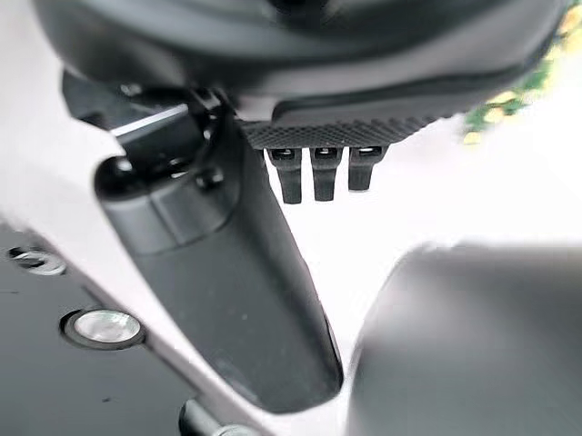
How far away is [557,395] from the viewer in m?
0.062

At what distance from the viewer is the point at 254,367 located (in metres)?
0.084

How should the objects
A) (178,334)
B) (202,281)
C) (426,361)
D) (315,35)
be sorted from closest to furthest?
(315,35) → (202,281) → (426,361) → (178,334)

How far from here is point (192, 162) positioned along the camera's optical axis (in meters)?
0.057

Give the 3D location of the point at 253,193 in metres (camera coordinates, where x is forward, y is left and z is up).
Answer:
(0.066, 0.008, 0.007)

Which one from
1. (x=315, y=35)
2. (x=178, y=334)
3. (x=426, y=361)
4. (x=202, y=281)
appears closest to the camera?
(x=315, y=35)

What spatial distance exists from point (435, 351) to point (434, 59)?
0.282 ft

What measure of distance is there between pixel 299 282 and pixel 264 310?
1.4cm

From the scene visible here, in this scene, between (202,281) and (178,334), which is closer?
(202,281)

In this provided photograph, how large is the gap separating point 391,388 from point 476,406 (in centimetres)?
2.6

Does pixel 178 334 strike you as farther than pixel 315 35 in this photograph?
Yes

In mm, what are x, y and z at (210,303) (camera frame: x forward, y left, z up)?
(69, 19, -20)

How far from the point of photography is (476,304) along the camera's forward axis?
86 millimetres

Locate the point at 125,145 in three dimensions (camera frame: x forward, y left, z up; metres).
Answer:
(0.056, 0.032, 0.015)

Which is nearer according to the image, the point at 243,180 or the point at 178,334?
the point at 243,180

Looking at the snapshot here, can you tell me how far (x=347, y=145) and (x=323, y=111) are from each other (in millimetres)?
33

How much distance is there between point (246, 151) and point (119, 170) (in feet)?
0.090

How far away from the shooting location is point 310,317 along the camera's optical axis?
8.8 centimetres

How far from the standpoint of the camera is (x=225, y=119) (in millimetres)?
60

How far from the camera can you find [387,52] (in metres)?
0.048

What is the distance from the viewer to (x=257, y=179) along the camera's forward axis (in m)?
0.069

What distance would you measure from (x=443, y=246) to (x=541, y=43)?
73 millimetres

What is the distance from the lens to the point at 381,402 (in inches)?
3.97
